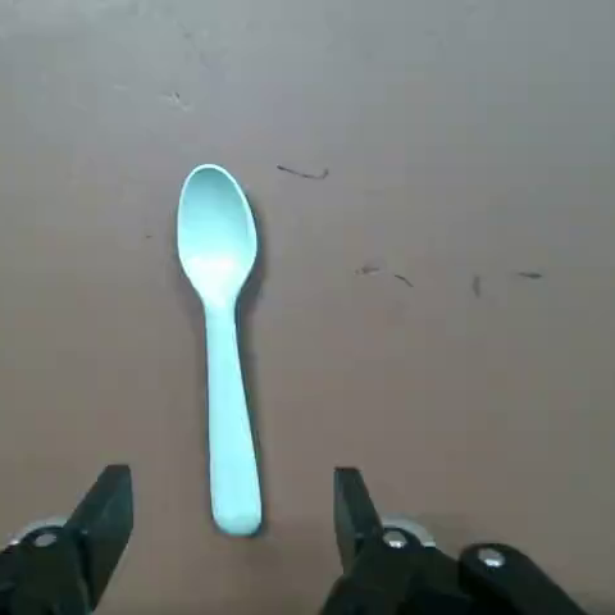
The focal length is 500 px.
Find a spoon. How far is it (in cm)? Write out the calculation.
Pixel: (223, 345)
Edges: (216, 165), (221, 530)
Apparent span = √((221 - 216)² + (530 - 165)²) = 365 px
Actual span ≈ 15.8 cm
Depth = focal length · actual span / apparent span = 500 · 15.8 / 365 = 21.6 cm
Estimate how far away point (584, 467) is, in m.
0.193
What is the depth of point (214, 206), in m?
0.205
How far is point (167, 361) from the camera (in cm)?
22.4
